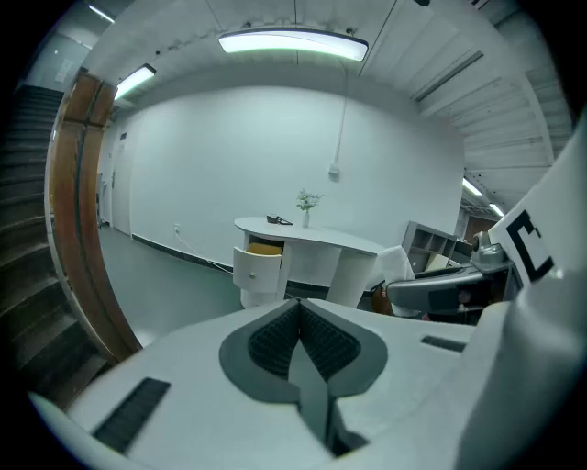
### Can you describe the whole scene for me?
A dark gripper on a white mount points into a room with pale walls, a grey-green floor and bright ceiling lights. Ahead is a white desk with an open drawer, and on top are a vase of flowers and a small dark object. Stairs and a brown wooden frame are on the left, and a robotic arm and grey shelving are on the right.

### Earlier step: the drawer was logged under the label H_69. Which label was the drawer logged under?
The drawer was logged under H_69.

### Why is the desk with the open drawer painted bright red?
The desk isn't red; it's white.

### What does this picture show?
It shows a fisheye view from above a dark gripper, looking toward a white desk in a room with pale walls and ceiling lights.

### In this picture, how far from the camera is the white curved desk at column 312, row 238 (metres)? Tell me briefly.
The depth of the white curved desk at column 312, row 238 is 0.91 m.

